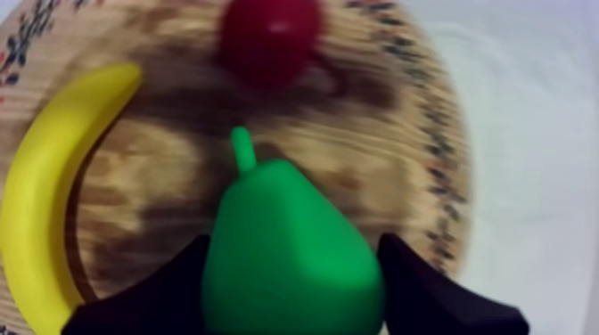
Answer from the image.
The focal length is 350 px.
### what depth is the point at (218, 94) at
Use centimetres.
15.5 cm

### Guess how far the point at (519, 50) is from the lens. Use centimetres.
22.3 cm

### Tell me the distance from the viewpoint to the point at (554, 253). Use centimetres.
25.2 cm

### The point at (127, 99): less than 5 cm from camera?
no

